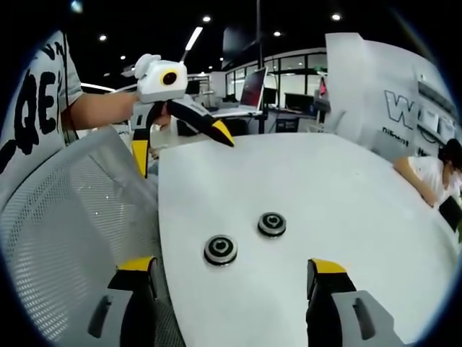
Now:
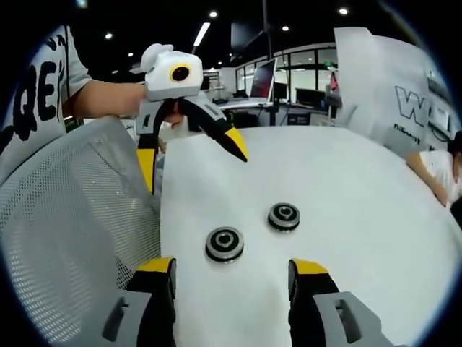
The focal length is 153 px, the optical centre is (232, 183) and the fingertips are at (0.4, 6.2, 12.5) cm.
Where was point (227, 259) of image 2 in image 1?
[223, 262]
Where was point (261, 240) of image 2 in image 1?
[252, 246]
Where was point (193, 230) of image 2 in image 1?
[191, 238]
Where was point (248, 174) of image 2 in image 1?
[238, 182]
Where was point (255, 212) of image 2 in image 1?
[246, 219]
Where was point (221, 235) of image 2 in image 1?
[217, 242]
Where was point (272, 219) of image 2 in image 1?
[261, 227]
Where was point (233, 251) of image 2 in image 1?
[228, 256]
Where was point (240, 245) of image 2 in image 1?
[234, 250]
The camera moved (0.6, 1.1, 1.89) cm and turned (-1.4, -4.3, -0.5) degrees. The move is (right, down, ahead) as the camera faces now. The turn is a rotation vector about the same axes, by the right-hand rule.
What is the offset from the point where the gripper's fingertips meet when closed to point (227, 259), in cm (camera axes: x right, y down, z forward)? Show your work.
Same point in image 1: (223, 262)
Lens distortion: small
Without the rotation = (223, 262) rotated by (1.4, 4.3, 0.5) degrees = (234, 257)
Shift in x = 234 - 227 = 7 px, too small to triangulate
Depth by eye ~ 14.6 cm
Right of the camera ~ -0.6 cm
Down from the camera ~ 7.9 cm
From the fingertips = (right, down, depth) - fingertips = (-0.6, 7.9, 14.6) - (0.4, 6.2, 12.5) = (-1.0, 1.7, 2.1) cm
Is that point where the fingertips would close? no
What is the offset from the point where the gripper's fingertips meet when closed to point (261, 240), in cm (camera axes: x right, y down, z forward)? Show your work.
Same point in image 1: (252, 246)
Lens distortion: small
Without the rotation = (252, 246) rotated by (1.4, 4.3, 0.5) degrees = (263, 243)
Shift in y = 243 - 240 = 3 px, too small to triangulate
Depth by eye ~ 17.6 cm
Right of the camera ~ 3.5 cm
Down from the camera ~ 7.0 cm
From the fingertips = (right, down, depth) - fingertips = (3.5, 7.0, 17.6) - (0.4, 6.2, 12.5) = (3.1, 0.8, 5.1) cm
Is that point where the fingertips would close? no
